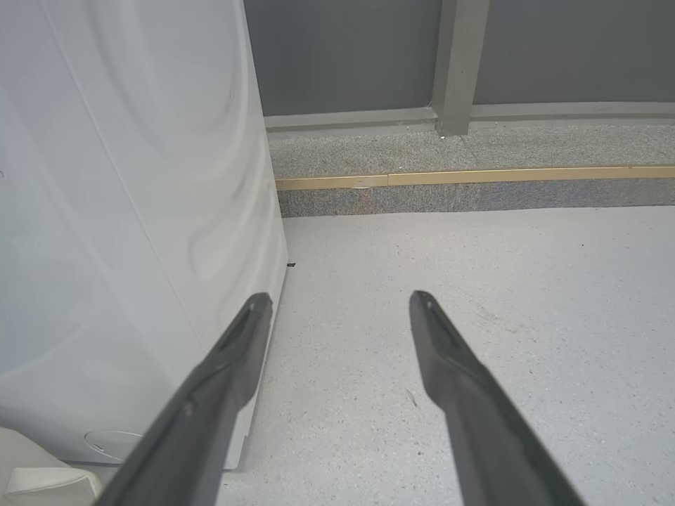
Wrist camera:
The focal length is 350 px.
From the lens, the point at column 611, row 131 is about 38.7 inches away.
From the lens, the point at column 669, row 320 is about 23.6 inches away.
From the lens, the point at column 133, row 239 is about 9.6 inches away.
